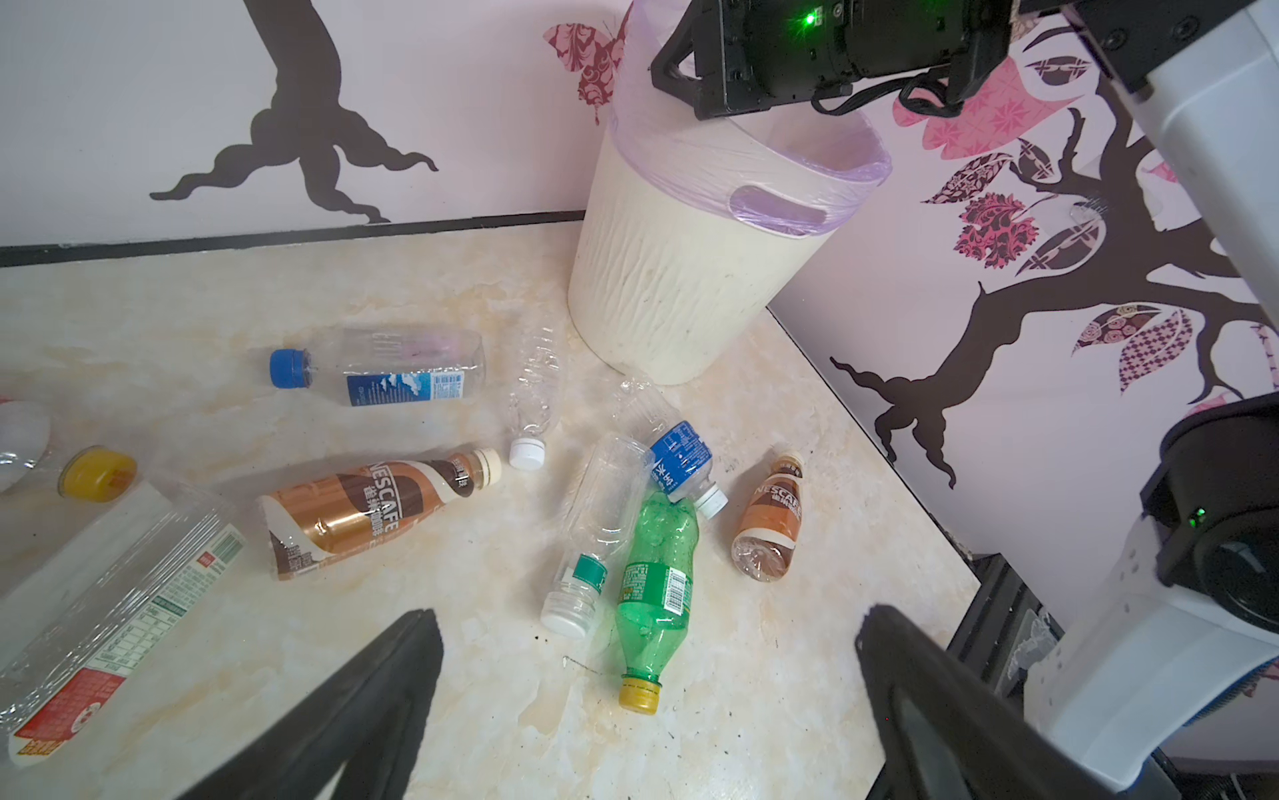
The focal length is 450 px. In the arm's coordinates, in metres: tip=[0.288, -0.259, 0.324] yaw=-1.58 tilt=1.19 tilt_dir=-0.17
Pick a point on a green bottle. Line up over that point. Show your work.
Green bottle: at (657, 575)
Spot straight below the gripper: (479, 736)
Offset right in the picture ≈ 0.115 m
Offset up in the picture ≈ 0.102 m
Picture right, in the arm's axes = (cos(yaw), sin(yaw)) = (cos(-1.58), sin(-1.58)) = (-0.009, -1.000)
Picture up, in the arm's axes = (-sin(yaw), cos(yaw)) = (1.000, -0.009)
Move = offset right × picture right + offset up × picture up = 0.115 × (-0.009, -1.000) + 0.102 × (1.000, -0.009) = (0.101, -0.116) m
Target = tip + move = (0.288, -0.259) + (0.101, -0.116) = (0.389, -0.375) m
Distance to move = √(0.101² + (-0.116)²) = 0.154 m
Lined up before moving (within 0.02 m)? 0.154 ≥ 0.02, so no
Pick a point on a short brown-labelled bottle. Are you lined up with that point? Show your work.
Short brown-labelled bottle: at (769, 519)
Spot straight below the gripper: (479, 736)
Offset right in the picture ≈ 0.239 m
Offset up in the picture ≈ 0.168 m
Picture right, in the arm's axes = (cos(yaw), sin(yaw)) = (cos(-1.58), sin(-1.58)) = (-0.009, -1.000)
Picture up, in the arm's axes = (-sin(yaw), cos(yaw)) = (1.000, -0.009)
Move = offset right × picture right + offset up × picture up = 0.239 × (-0.009, -1.000) + 0.168 × (1.000, -0.009) = (0.166, -0.241) m
Target = tip + move = (0.288, -0.259) + (0.166, -0.241) = (0.454, -0.500) m
Distance to move = √(0.166² + (-0.241)²) = 0.293 m
Lined up (within 0.02 m)? 0.293 ≥ 0.02, so no
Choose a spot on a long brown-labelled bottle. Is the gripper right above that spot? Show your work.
Long brown-labelled bottle: at (372, 514)
Spot straight below the gripper: (479, 736)
Offset right in the picture ≈ -0.105 m
Offset up in the picture ≈ 0.114 m
Picture right, in the arm's axes = (cos(yaw), sin(yaw)) = (cos(-1.58), sin(-1.58)) = (-0.009, -1.000)
Picture up, in the arm's axes = (-sin(yaw), cos(yaw)) = (1.000, -0.009)
Move = offset right × picture right + offset up × picture up = -0.105 × (-0.009, -1.000) + 0.114 × (1.000, -0.009) = (0.115, 0.104) m
Target = tip + move = (0.288, -0.259) + (0.115, 0.104) = (0.403, -0.155) m
Distance to move = √(0.115² + 0.104²) = 0.155 m
Lined up (within 0.02 m)? 0.155 ≥ 0.02, so no
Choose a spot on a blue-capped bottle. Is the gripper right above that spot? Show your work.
Blue-capped bottle: at (387, 375)
Spot straight below the gripper: (479, 736)
Offset right in the picture ≈ -0.133 m
Offset up in the picture ≈ 0.225 m
Picture right, in the arm's axes = (cos(yaw), sin(yaw)) = (cos(-1.58), sin(-1.58)) = (-0.009, -1.000)
Picture up, in the arm's axes = (-sin(yaw), cos(yaw)) = (1.000, -0.009)
Move = offset right × picture right + offset up × picture up = -0.133 × (-0.009, -1.000) + 0.225 × (1.000, -0.009) = (0.226, 0.131) m
Target = tip + move = (0.288, -0.259) + (0.226, 0.131) = (0.514, -0.128) m
Distance to move = √(0.226² + 0.131²) = 0.261 m
Lined up (within 0.02 m)? 0.261 ≥ 0.02, so no
